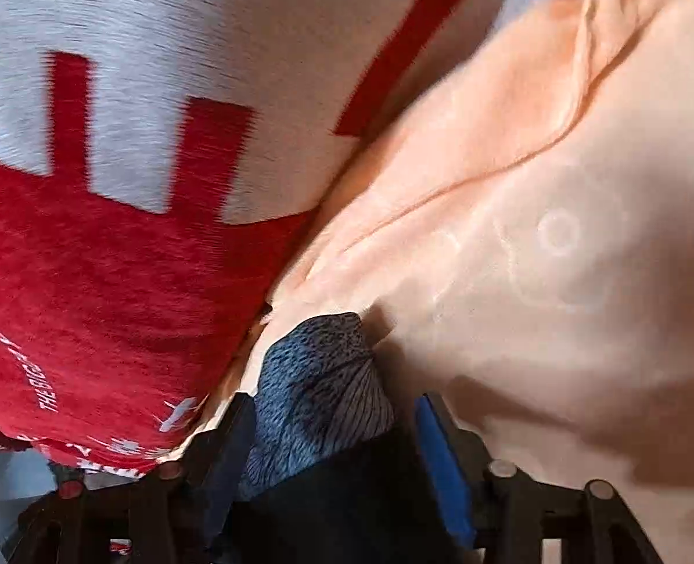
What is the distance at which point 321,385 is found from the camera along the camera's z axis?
0.134 m

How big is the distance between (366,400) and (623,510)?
0.101 meters

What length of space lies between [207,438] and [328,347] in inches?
2.46

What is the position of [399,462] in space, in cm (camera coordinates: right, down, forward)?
(2.1, 6.9, 12.6)

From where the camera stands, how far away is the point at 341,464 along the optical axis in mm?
121

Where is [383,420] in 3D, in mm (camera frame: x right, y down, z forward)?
(14, 54, 134)

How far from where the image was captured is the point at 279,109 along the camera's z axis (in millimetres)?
110

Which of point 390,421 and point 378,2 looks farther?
point 390,421

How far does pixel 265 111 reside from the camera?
0.357 ft

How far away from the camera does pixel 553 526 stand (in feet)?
0.208

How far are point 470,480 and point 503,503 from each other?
0.036ft

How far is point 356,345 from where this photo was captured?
146 mm

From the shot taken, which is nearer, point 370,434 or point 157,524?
point 157,524

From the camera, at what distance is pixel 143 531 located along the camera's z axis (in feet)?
0.176

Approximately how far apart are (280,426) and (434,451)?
63 mm

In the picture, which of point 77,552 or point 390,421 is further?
point 390,421

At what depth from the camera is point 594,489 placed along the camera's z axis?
64 millimetres

